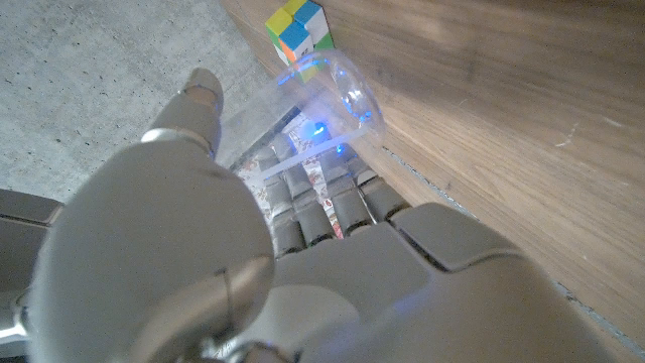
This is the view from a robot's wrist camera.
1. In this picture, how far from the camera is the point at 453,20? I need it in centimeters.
12.5 centimeters
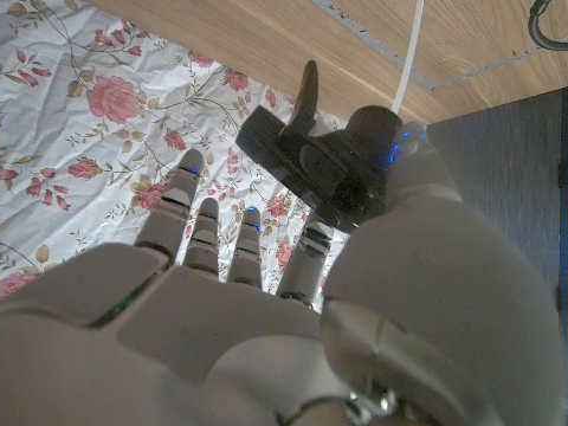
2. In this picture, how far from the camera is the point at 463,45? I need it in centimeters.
52.9 centimeters
